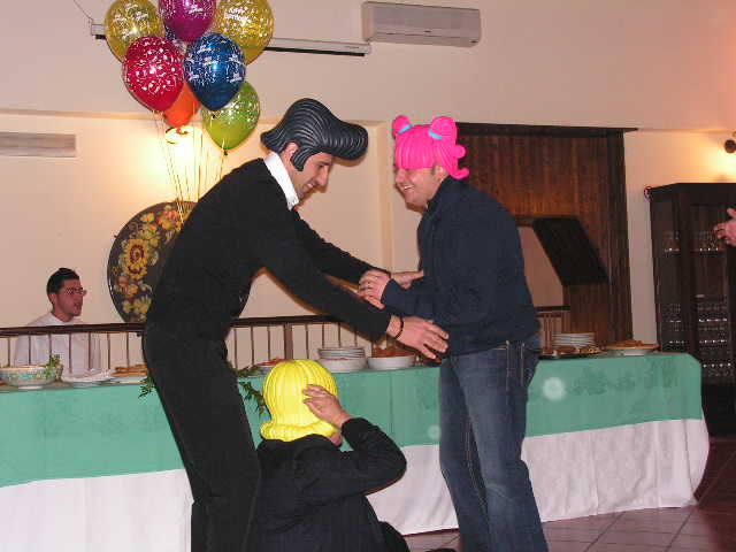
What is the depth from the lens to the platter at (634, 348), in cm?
622.8
